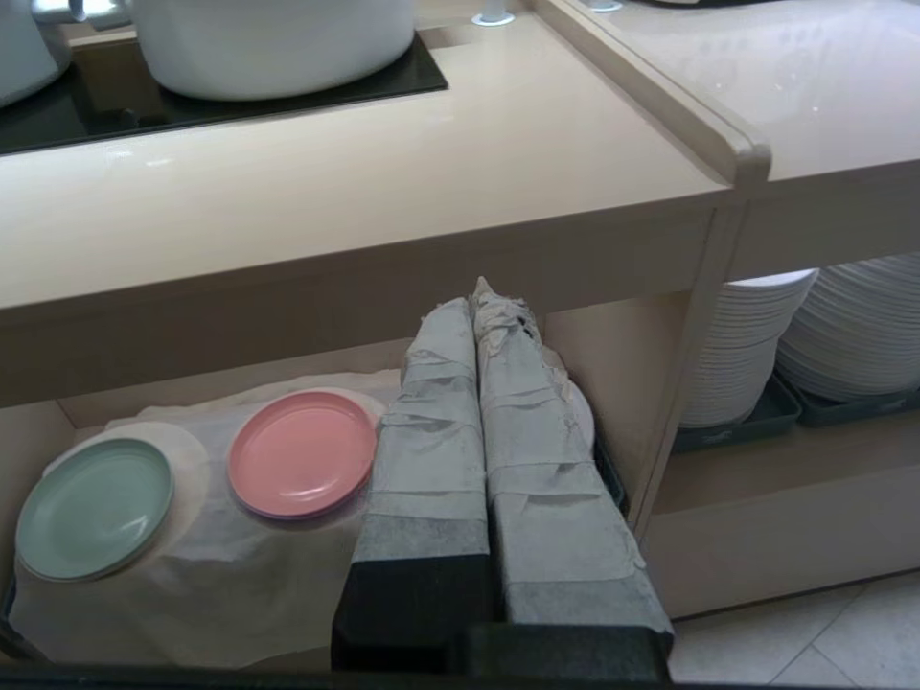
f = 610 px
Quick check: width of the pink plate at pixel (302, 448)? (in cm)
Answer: 19.3
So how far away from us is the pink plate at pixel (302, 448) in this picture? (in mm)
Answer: 811
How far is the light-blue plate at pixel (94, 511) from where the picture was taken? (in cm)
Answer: 76.7
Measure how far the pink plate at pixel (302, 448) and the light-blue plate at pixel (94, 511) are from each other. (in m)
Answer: 0.270
